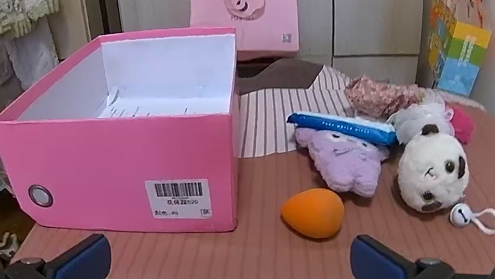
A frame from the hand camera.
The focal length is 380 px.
In a mirrored copy of the camera image, which side of the white panda plush @ column 432, row 168 would the purple plush @ column 349, row 163 appear on: left or right?
Options: left | right
right
With y measured upward from the image's bottom edge, which of the purple plush @ column 349, row 163 or the orange sponge @ column 313, row 213 comes first when sorting by y descending?
Options: the purple plush | the orange sponge
the purple plush
Packing a shelf left to right in the order shown in the photo, does the white panda plush @ column 432, row 168 go in after or before the orange sponge @ column 313, row 213?
Options: after | before
after
To centre the purple plush @ column 349, row 163 in the frame, would a right or left pan of the camera help?
Options: left | right
right
